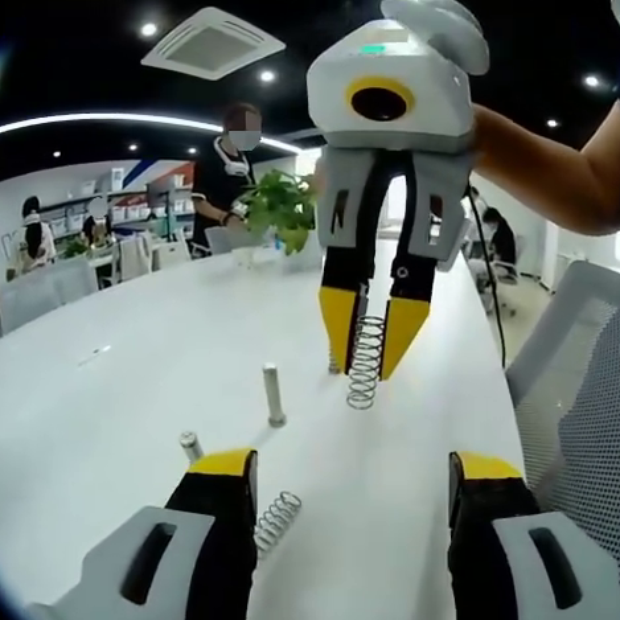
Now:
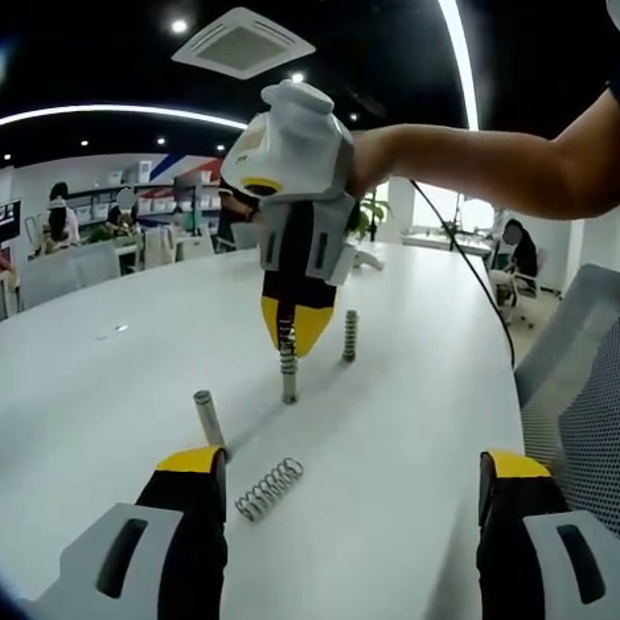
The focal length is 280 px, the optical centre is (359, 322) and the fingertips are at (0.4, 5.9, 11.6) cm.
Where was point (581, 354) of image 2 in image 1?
[575, 356]
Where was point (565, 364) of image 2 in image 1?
[558, 365]
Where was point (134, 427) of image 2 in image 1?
[125, 462]
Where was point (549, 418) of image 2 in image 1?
[545, 425]
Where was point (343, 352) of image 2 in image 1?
[328, 365]
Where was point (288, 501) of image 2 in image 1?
[287, 538]
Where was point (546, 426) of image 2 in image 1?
[542, 433]
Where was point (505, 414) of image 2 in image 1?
[501, 423]
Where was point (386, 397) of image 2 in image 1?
[378, 412]
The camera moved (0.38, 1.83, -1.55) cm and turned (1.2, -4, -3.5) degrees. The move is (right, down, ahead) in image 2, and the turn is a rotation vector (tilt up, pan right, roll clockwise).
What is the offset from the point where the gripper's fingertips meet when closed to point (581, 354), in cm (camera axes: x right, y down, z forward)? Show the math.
Same point in image 1: (575, 356)
Lens distortion: too large to triangulate
Depth by eye ≈ 22.0 cm
Right of the camera ≈ 22.8 cm
Down from the camera ≈ 3.3 cm
Offset = (right, down, depth) - fingertips = (22.8, 3.3, 22.0) - (0.4, 5.9, 11.6) = (22.4, -2.6, 10.4) cm
Between the fingers? no
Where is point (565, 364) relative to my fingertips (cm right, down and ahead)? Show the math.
Same point in image 1: (558, 365)
Lens distortion: too large to triangulate
Depth by eye ≈ 23.9 cm
Right of the camera ≈ 22.1 cm
Down from the camera ≈ 4.5 cm
Offset = (right, down, depth) - fingertips = (22.1, 4.5, 23.9) - (0.4, 5.9, 11.6) = (21.7, -1.4, 12.3) cm
Between the fingers? no
